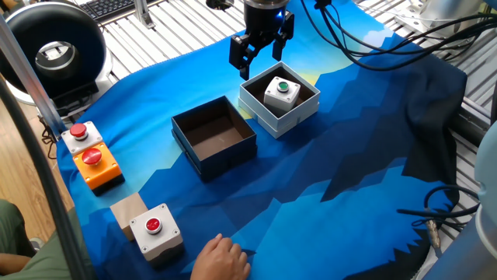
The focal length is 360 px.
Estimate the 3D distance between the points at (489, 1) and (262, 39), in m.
0.37
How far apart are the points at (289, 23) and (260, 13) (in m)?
0.11
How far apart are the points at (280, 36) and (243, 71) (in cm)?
9.7
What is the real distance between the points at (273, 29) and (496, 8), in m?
0.38
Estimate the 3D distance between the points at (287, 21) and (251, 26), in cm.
9.6
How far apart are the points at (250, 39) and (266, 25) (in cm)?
4.3
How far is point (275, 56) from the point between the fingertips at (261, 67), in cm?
4.3
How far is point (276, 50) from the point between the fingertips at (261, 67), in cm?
4.7
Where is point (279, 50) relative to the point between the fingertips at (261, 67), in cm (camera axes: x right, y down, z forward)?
3.8, -3.4, -0.6
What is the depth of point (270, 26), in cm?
62.7
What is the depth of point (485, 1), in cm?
36.9
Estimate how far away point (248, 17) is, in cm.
63.0
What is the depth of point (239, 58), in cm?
66.0
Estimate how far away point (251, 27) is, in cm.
63.8
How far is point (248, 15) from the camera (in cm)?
62.5
